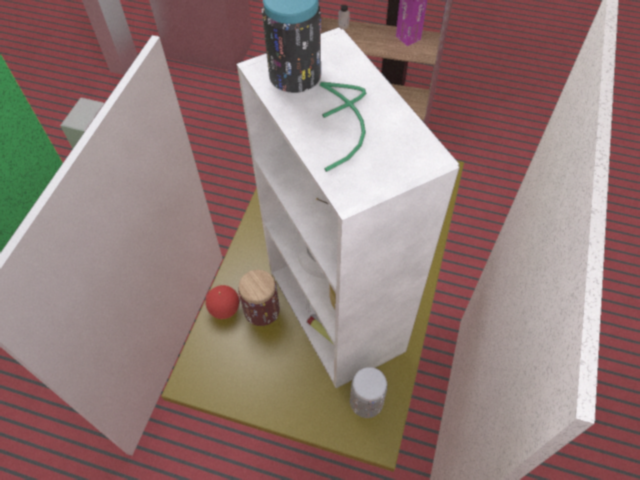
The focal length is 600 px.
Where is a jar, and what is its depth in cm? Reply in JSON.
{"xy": [368, 392], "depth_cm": 114.3}
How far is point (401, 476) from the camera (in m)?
2.05
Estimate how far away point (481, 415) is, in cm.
133.9
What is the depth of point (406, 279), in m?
1.00
